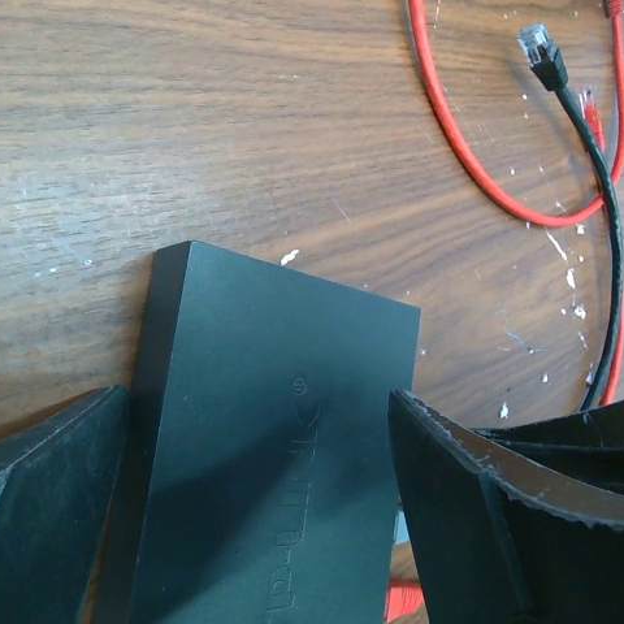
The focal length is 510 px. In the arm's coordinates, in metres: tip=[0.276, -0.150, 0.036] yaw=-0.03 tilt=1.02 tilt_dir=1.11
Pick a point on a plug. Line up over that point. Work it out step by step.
Plug: pixel (538, 46)
Where the gripper would land: (257, 399)
Offset right in the image: about 0.181 m
Offset up in the image: about 0.174 m
Image right, in the arm's axes = (cos(yaw), sin(yaw)) = (cos(-0.03), sin(-0.03)) = (1.000, -0.030)
Image up, in the arm's axes = (-sin(yaw), cos(yaw)) = (0.030, 1.000)
Move = offset right * image right + offset up * image up = 0.181 * (1.000, -0.030) + 0.174 * (0.030, 1.000) = (0.186, 0.169) m
Goal = tip + move = (0.276, -0.150) + (0.186, 0.169) = (0.462, 0.019) m
Length of the move = sqrt(0.186^2 + 0.169^2) = 0.251 m
Lined up before moving (within 0.02 m)? 0.251 >= 0.02, so no
